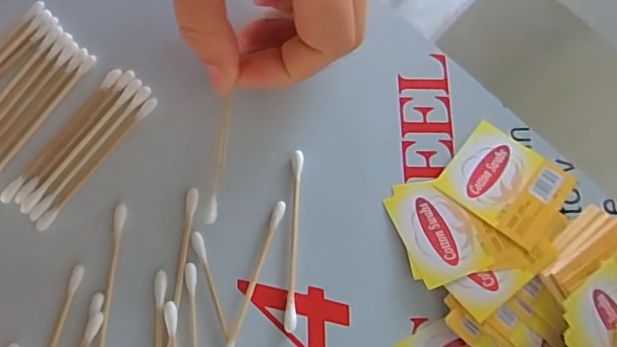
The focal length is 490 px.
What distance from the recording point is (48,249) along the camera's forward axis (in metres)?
0.18

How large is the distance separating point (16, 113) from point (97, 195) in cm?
5.1

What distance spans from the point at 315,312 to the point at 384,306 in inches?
1.07

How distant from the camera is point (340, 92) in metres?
0.22

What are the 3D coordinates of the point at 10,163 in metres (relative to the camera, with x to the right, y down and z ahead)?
(-0.123, -0.004, 0.181)

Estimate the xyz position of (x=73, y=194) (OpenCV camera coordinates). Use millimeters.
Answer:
(-96, 8, 184)

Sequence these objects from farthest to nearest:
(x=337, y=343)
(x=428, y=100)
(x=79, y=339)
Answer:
(x=428, y=100) → (x=337, y=343) → (x=79, y=339)

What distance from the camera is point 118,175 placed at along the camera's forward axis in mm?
190

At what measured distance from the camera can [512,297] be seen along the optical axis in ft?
0.68

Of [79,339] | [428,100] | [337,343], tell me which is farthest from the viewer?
[428,100]

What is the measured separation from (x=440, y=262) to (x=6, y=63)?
0.651 feet

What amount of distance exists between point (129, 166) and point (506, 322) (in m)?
0.16

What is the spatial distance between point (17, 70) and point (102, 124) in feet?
0.15

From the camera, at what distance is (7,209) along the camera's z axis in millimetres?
178

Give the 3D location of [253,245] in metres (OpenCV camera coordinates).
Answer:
(-0.024, 0.029, 0.198)

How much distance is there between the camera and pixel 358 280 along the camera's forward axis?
7.99 inches

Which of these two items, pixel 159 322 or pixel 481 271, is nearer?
pixel 159 322

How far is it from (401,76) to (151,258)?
0.440 ft

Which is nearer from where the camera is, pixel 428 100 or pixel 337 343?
pixel 337 343

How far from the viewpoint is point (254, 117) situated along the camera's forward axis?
0.21 m

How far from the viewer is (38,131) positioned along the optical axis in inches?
7.34

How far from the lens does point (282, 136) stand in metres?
0.21

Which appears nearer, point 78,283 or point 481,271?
point 78,283
